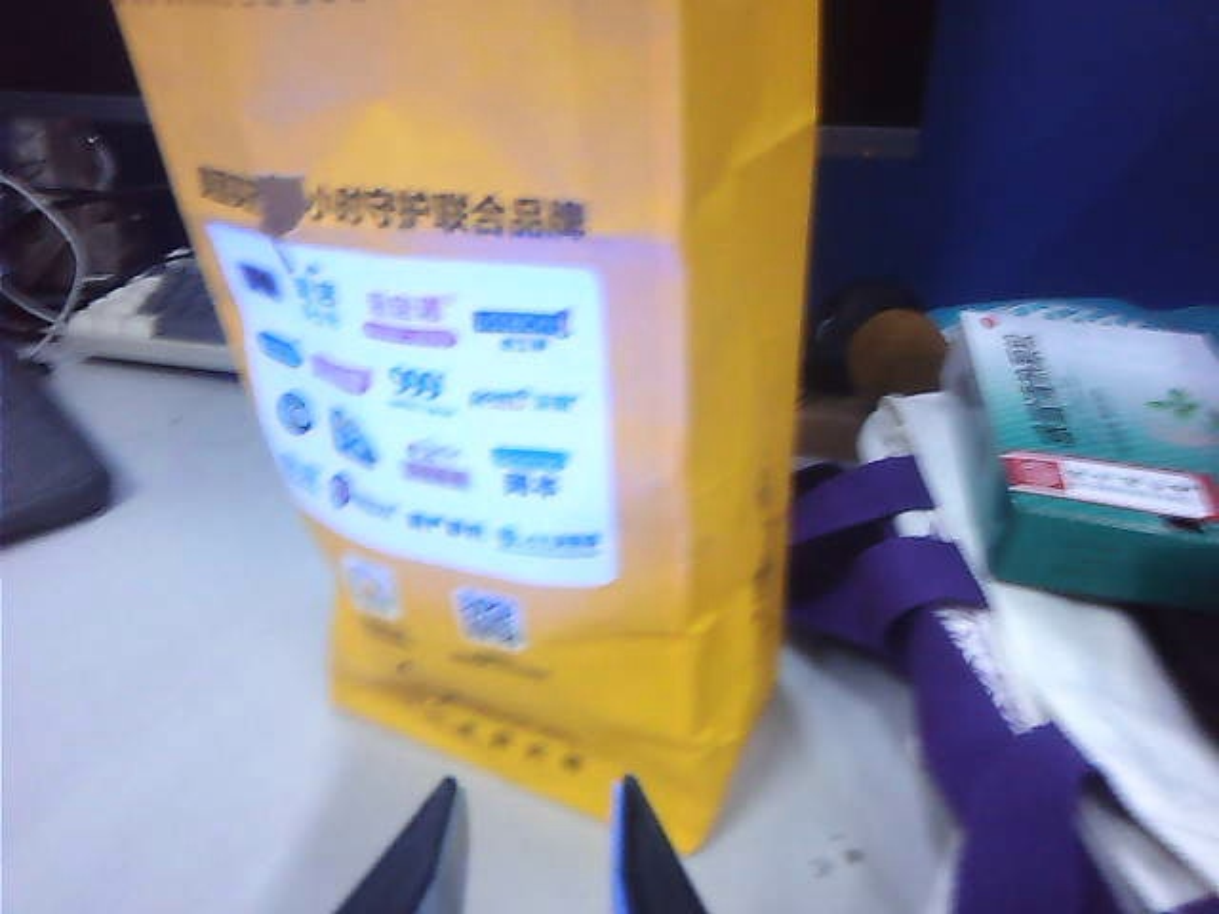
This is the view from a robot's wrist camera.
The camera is 9.9 in above the tabletop.
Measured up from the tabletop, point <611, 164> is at 8.7 in.
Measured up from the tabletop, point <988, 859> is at 1.3 in.
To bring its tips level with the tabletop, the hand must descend 6.8 in.
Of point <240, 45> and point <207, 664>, point <240, 45> is higher.
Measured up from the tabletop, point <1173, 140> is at 6.4 in.
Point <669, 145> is 8.8 in above the tabletop.
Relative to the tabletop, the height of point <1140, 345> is 4.3 in.
